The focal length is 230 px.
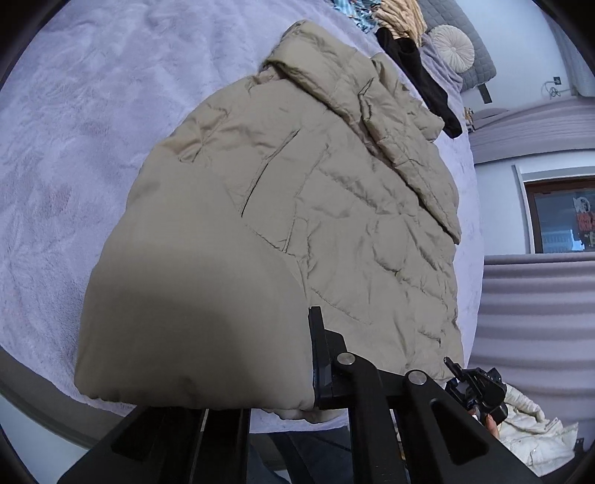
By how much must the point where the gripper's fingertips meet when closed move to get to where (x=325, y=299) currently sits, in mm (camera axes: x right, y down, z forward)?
(21, 1, 48)

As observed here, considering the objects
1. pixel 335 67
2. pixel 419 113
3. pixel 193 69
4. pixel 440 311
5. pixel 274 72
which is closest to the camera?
pixel 193 69

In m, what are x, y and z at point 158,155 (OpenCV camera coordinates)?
(-0.085, -0.060, 0.111)

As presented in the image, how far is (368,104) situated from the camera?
27.2cm

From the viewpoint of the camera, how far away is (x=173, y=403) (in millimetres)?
46

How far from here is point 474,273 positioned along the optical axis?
671 mm

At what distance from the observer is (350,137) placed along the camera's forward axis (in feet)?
0.837

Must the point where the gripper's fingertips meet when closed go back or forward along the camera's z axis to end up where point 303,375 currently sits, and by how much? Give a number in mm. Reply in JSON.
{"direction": "back", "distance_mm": 66}

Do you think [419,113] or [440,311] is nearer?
[440,311]

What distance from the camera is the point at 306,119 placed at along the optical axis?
0.700 feet

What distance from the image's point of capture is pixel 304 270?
0.559 feet

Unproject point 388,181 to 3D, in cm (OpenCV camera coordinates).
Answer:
(12.6, -10.4, 29.8)

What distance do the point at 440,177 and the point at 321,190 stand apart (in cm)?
34.0

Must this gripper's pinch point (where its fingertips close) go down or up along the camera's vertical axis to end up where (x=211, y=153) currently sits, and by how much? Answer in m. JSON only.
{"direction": "up", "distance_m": 0.104}

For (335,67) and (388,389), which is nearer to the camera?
(388,389)

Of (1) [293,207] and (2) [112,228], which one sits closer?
(2) [112,228]

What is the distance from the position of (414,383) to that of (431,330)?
285 millimetres

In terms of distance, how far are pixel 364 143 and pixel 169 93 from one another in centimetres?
24.9

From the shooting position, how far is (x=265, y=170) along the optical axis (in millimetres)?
170

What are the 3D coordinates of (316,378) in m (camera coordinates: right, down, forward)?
(0.006, 0.041, 0.067)

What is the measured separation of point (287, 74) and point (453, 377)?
529 mm

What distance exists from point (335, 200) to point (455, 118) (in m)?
0.850

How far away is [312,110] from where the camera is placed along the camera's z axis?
22.2cm

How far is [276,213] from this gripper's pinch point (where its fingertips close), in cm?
7.7

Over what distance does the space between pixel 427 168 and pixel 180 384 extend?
448 millimetres

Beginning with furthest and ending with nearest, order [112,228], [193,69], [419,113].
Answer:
[419,113] > [193,69] > [112,228]

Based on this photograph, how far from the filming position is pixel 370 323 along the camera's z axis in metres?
0.210
